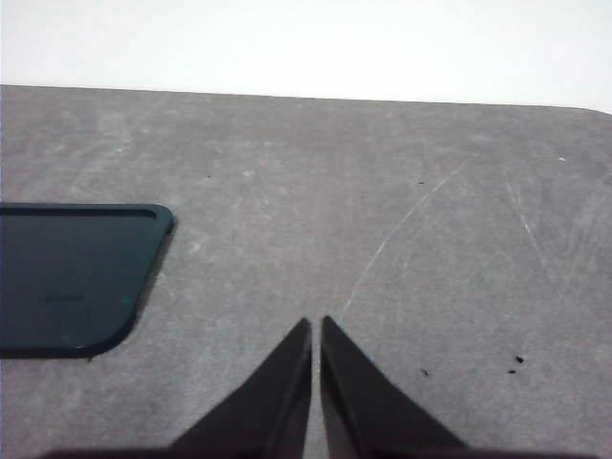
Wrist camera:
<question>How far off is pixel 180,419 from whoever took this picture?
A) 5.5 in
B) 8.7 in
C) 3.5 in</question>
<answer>B</answer>
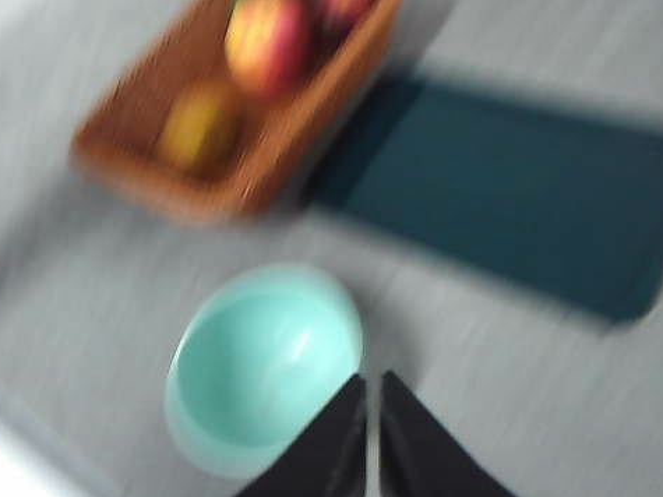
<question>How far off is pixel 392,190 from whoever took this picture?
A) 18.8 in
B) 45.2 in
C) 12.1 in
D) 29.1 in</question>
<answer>A</answer>
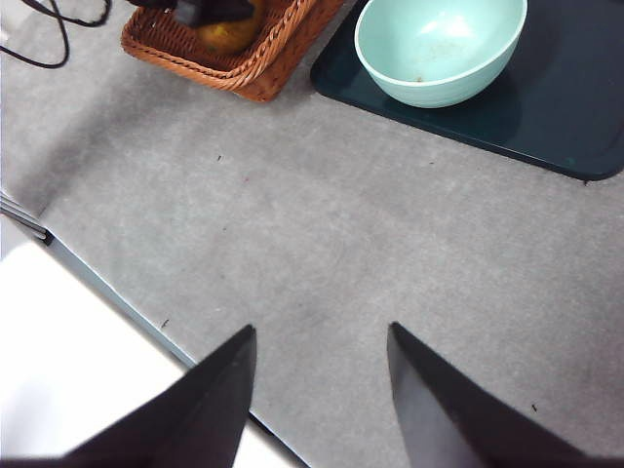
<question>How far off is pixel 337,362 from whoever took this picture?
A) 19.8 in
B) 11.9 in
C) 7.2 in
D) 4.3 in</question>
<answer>B</answer>
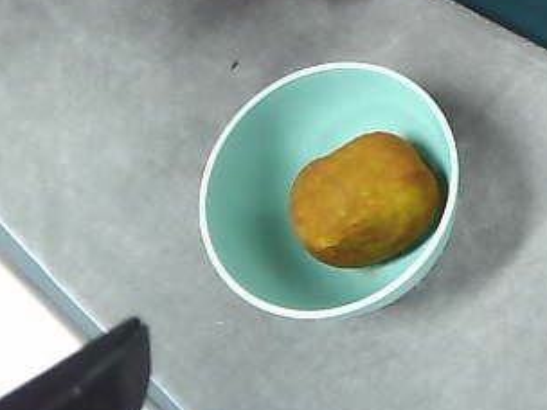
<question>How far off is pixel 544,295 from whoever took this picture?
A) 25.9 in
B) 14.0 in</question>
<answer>B</answer>
